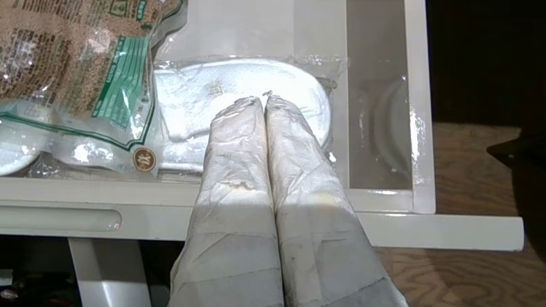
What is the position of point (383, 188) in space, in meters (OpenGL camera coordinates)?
(0.086, -0.027, -0.368)

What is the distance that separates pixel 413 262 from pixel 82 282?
1.941 ft

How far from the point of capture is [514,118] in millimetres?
925

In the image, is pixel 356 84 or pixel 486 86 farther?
pixel 486 86

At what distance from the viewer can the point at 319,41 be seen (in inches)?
18.51

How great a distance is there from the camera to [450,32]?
93.3 centimetres

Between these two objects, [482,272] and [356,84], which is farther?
[482,272]

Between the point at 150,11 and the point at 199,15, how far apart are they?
2.74 inches

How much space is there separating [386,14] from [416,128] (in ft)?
0.333

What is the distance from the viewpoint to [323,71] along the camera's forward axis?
466 mm

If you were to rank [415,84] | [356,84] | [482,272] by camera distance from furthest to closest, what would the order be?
[482,272] → [356,84] → [415,84]

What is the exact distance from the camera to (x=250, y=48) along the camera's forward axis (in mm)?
463

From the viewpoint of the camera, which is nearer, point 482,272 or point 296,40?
point 296,40

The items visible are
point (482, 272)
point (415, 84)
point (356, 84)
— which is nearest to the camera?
point (415, 84)

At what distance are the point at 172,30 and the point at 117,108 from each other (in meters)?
0.111

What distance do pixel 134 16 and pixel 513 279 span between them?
0.837 metres

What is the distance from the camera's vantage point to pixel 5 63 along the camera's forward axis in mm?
374

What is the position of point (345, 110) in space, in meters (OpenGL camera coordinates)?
(0.072, 0.044, -0.464)

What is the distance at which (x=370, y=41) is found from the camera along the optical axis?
0.399m

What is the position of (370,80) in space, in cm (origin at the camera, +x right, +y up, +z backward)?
(8.4, 6.5, -40.3)

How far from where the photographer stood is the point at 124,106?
0.385m

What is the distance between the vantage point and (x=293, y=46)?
0.467 meters

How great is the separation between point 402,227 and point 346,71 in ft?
0.734
